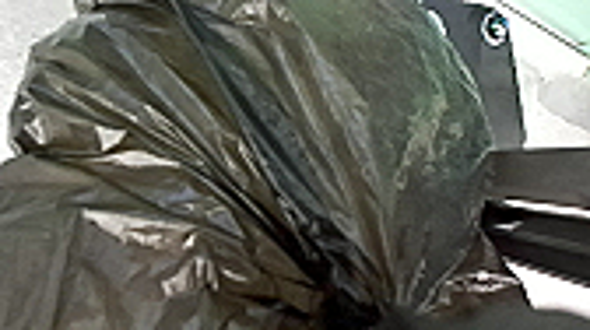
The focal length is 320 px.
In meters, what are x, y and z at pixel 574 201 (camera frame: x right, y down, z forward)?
(0.097, 0.013, 0.111)

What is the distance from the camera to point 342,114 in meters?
0.13

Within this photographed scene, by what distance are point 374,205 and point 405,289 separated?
0.03 m

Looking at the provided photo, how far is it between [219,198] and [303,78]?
0.194ft

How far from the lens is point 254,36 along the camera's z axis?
0.439ft

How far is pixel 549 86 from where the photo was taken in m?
1.07

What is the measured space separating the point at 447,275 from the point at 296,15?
0.12m

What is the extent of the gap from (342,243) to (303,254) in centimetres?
1.6

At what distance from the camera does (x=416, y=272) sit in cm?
12.2

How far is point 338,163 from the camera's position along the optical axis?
0.12 m

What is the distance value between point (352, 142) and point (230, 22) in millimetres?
73

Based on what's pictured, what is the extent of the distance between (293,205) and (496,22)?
2.035 ft

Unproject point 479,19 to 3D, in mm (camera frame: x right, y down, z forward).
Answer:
(320, -253, 551)

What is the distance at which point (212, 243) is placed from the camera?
127mm

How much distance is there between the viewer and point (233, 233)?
0.13 m

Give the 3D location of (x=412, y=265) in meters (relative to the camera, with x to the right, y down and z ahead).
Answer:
(0.045, 0.038, 0.122)

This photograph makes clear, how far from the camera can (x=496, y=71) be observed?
555 mm

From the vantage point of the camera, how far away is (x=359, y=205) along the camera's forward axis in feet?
0.40
